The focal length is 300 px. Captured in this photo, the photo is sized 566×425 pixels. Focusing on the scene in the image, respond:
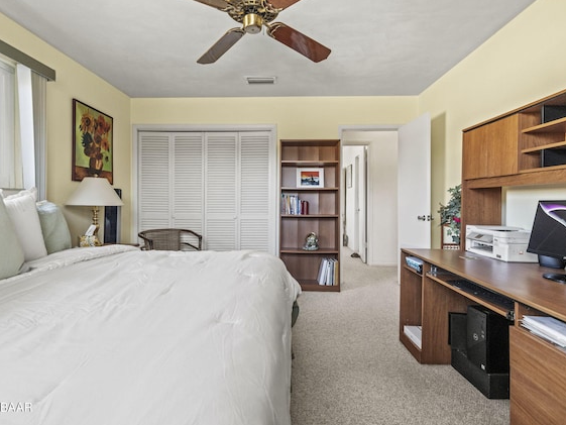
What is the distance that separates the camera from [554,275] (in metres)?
1.56

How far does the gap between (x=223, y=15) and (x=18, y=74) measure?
170cm

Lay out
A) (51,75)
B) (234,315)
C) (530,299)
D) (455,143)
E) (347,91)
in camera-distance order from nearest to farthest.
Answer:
(234,315) < (530,299) < (51,75) < (455,143) < (347,91)

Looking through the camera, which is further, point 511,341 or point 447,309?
point 447,309

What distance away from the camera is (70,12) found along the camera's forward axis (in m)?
2.14

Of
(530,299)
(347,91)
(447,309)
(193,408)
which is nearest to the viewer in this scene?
(193,408)

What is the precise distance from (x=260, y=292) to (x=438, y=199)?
288cm

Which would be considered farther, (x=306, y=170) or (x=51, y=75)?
(x=306, y=170)

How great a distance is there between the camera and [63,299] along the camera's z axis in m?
1.10

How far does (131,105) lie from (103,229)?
5.92 ft

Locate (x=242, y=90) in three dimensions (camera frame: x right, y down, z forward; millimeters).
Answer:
(-513, -1537, 3702)

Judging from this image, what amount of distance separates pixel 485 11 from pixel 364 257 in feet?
13.6

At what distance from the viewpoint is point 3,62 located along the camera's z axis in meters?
2.17

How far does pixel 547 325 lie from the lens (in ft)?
3.85

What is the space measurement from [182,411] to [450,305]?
2077 mm

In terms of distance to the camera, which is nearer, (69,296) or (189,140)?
(69,296)

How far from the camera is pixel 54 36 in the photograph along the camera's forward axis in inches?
96.3

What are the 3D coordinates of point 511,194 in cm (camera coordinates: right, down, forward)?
(172, -14, 230)

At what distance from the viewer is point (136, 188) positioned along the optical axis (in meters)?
4.06

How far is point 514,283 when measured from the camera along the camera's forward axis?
4.69 ft

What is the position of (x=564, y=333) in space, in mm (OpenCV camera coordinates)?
(1018, 439, 1109)

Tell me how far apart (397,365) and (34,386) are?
2077 millimetres

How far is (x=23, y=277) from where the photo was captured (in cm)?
142
